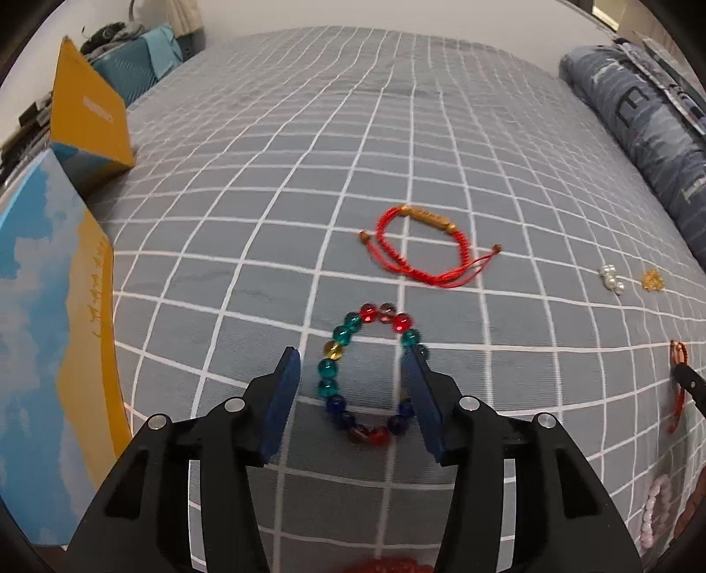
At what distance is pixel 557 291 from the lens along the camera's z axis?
0.15 meters

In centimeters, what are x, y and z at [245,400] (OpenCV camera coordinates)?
(-3.4, 3.6, 7.9)

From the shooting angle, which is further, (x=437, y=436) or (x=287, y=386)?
(x=287, y=386)

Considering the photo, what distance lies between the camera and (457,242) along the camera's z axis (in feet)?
0.56

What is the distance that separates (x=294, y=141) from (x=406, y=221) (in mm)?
161

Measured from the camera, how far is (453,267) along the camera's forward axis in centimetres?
16.1

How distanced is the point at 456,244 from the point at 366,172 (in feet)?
0.33

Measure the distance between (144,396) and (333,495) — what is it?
116mm

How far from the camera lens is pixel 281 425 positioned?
3.26 inches

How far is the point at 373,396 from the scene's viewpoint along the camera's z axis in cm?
12.2

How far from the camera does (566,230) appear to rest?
188 millimetres

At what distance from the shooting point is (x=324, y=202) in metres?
0.19

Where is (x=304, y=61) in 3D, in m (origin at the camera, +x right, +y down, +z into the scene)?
(-0.114, -0.555, 0.480)

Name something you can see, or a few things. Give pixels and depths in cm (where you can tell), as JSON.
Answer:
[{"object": "blue-and-yellow box", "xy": [53, 318]}, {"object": "grey checked bedsheet", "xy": [264, 185], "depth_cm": 20.3}, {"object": "multicoloured bead bracelet", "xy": [353, 347]}, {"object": "red cord bracelet", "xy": [423, 246]}]

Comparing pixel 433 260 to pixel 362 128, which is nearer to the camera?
pixel 433 260

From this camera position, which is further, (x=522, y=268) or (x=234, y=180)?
(x=234, y=180)

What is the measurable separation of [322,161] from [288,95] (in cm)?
24.9

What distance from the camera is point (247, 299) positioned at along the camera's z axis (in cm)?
14.6
